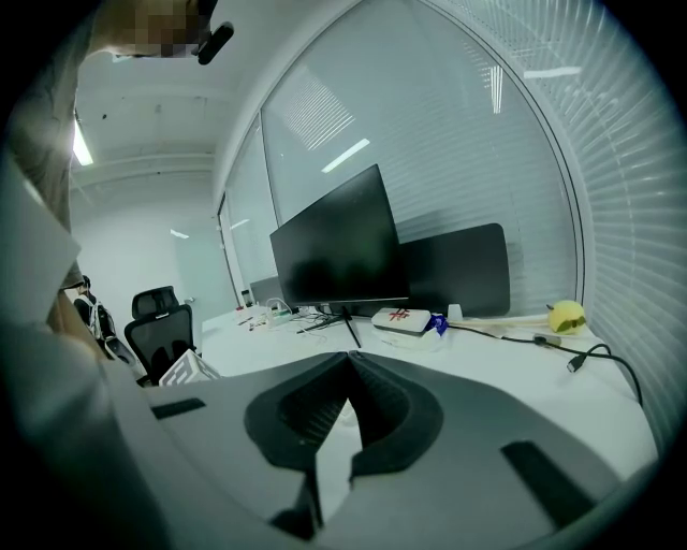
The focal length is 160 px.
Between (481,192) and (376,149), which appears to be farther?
(376,149)

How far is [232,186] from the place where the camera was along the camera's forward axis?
154.8cm

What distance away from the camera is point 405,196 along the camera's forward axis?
1.561ft

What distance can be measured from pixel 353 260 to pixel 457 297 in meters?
0.31

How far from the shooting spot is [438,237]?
15.41 inches

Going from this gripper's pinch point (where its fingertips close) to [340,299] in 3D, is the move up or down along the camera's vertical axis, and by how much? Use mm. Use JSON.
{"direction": "down", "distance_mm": 32}

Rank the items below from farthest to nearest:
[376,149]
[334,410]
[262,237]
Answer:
[262,237] > [376,149] > [334,410]

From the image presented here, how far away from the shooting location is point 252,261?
1432 millimetres

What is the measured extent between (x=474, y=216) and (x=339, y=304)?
48.6 centimetres

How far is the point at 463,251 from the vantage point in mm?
358

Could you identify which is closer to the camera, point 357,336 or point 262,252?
point 357,336

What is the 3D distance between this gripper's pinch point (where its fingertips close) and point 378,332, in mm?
371

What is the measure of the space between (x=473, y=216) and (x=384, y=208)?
0.826ft

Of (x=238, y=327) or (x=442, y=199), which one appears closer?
(x=442, y=199)

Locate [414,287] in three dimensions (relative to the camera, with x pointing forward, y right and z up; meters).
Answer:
(0.469, 0.208, -0.042)

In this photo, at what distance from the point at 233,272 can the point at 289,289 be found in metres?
2.24

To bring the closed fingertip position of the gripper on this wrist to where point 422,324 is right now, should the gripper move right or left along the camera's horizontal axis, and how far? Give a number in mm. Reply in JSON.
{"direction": "right", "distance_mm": 186}

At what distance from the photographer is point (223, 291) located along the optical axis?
2407 mm

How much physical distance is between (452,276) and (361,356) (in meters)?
0.40

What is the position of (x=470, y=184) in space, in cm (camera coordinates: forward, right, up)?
(34.2, 33.6, 24.1)

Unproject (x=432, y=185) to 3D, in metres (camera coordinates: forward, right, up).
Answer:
(0.413, 0.253, 0.260)

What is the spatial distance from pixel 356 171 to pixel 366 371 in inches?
25.66

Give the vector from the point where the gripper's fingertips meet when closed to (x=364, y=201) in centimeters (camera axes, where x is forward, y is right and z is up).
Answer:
(29.9, 5.5, 24.2)

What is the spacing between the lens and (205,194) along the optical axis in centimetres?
225.5

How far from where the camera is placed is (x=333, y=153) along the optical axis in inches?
23.84

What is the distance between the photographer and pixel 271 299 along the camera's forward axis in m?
1.23

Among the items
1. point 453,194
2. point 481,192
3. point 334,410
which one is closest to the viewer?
point 334,410
